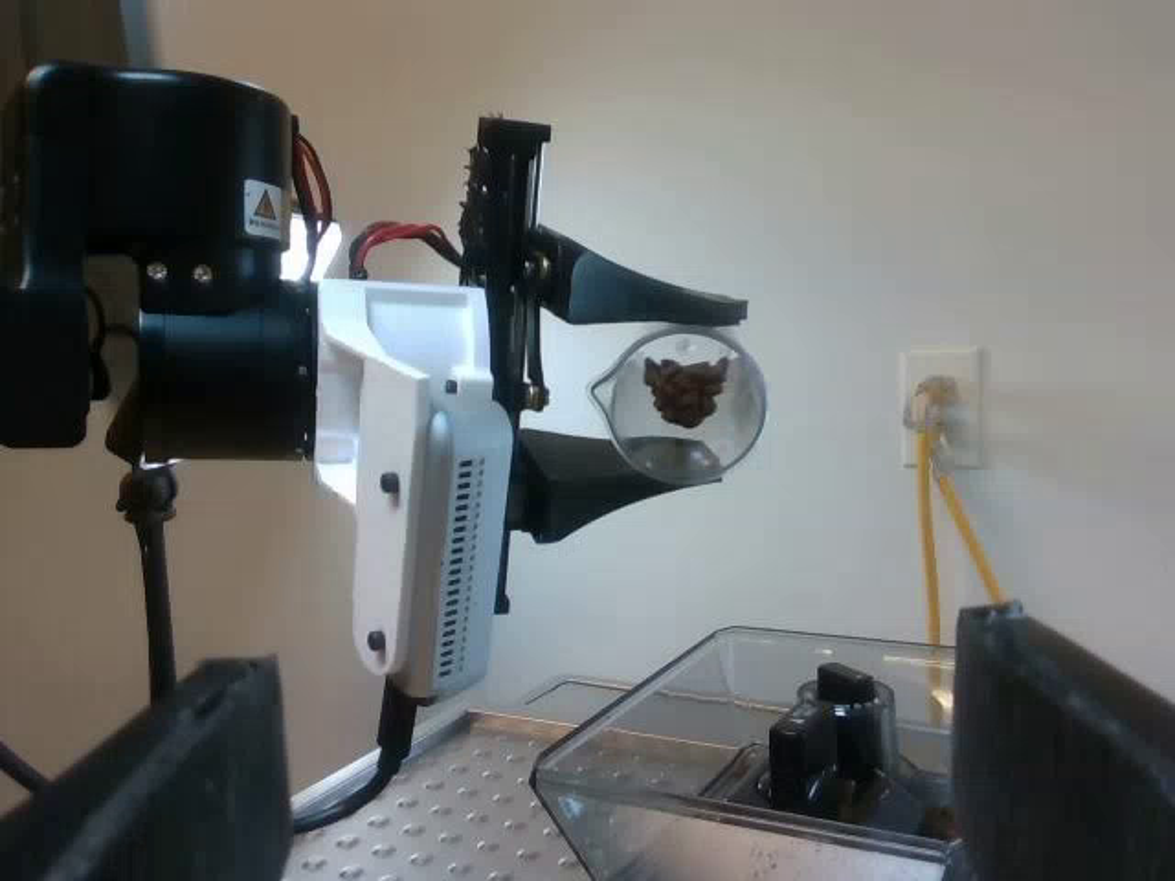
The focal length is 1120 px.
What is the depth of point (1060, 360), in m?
1.065
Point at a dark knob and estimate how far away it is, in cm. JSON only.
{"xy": [827, 725], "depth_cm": 37.1}
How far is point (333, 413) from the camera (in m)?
0.334
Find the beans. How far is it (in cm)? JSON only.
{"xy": [683, 391], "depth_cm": 39.2}
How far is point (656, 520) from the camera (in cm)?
127.1
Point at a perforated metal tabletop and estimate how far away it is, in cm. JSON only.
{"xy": [441, 808], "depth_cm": 45.9}
